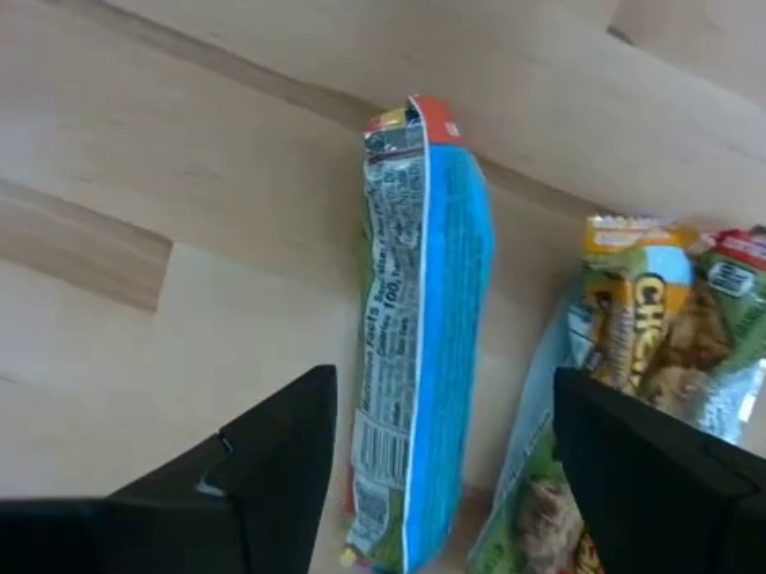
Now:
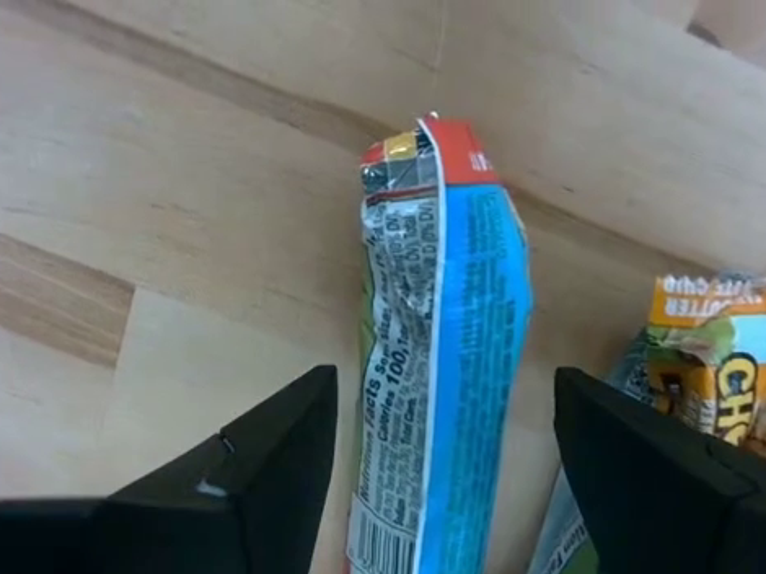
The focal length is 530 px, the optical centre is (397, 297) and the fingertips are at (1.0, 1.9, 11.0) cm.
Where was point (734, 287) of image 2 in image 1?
[645, 223]
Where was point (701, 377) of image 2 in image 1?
[622, 289]
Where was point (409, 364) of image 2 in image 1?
[402, 291]
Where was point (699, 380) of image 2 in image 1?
[621, 291]
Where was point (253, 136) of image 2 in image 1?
[269, 114]
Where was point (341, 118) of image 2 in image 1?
[339, 99]
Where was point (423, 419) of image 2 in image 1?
[414, 333]
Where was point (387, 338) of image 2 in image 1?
[383, 272]
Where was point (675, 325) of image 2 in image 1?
[602, 251]
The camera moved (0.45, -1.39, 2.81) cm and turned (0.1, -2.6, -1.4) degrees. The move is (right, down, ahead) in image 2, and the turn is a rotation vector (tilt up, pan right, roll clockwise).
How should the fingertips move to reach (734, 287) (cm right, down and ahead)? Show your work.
In image 1: (645, 223)
Lens distortion: small
With the camera's turn undone = (645, 223) rotated by (-0.1, 2.6, 1.4) degrees = (677, 229)
Disparity in y = 229 - 287 = -58 px
Pixels from centre = 229 - 297 = -68 px
Depth = (focal length · move down - pixels from centre · move ahead) / disparity = (530 · (-1.39) - (-68) · 2.81) / (-58) = (-736.7 - (-191.08)) / (-58) = -545.62 / (-58) = 9.4 cm
Right of the camera = (x - centre x) · depth / focal length = (734 - 397) · 9.4 / 530 = 6.0 cm
Down from the camera = (y - centre y) · depth / focal length = (287 - 297) · 9.4 / 530 = -0.2 cm
From the fingertips = (right, down, depth) - fingertips = (6.0, -0.2, 9.4) - (1.0, 1.9, 11.0) = (5.0, -2.1, -1.6) cm
Between the fingers? no
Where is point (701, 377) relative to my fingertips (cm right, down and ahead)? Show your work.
In image 1: (622, 289)
Lens distortion: small
With the camera's turn undone = (622, 289) rotated by (-0.1, 2.6, 1.4) degrees = (651, 296)
Disparity in y = 296 - 377 = -81 px
Pixels from centre = 296 - 297 = -1 px
Depth = (focal length · move down - pixels from centre · move ahead) / disparity = (530 · (-1.39) - (-1) · 2.81) / (-81) = (-736.7 - (-2.81)) / (-81) = -733.89 / (-81) = 9.1 cm
Right of the camera = (x - centre x) · depth / focal length = (701 - 397) · 9.1 / 530 = 5.2 cm
Down from the camera = (y - centre y) · depth / focal length = (377 - 297) · 9.1 / 530 = 1.4 cm
From the fingertips = (right, down, depth) - fingertips = (5.2, 1.4, 9.1) - (1.0, 1.9, 11.0) = (4.2, -0.5, -1.9) cm
Between the fingers? maybe
